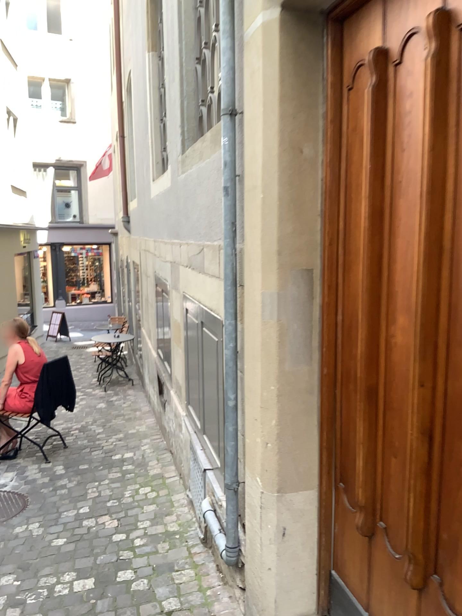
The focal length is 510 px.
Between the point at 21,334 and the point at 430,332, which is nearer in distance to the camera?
the point at 430,332

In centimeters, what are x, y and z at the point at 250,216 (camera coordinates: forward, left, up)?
(181, -6, 31)

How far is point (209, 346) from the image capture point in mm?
2635

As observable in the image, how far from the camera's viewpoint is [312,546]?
1903mm

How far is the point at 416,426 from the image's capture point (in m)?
1.29

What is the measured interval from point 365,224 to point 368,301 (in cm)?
22

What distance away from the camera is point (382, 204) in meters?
1.44

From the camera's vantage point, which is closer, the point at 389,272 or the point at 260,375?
the point at 389,272

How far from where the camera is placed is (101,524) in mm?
3141

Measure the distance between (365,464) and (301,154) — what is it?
101 centimetres

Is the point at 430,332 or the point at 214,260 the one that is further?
the point at 214,260

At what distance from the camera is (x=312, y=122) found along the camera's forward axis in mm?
1688

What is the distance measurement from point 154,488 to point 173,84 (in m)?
2.82

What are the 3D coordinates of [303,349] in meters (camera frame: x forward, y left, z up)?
(1.79, -0.25, -0.15)

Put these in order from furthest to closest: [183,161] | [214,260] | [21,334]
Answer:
[21,334]
[183,161]
[214,260]

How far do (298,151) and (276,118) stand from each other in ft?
0.42

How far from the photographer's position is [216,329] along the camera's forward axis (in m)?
2.42

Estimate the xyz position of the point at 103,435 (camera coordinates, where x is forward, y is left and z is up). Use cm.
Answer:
(490, 122, -123)

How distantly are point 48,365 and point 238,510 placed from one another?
2964mm

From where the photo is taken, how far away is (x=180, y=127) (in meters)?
3.43

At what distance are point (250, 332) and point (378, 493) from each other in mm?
674

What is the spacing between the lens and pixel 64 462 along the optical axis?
4324mm

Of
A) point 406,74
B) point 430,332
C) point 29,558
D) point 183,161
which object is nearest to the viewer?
point 430,332
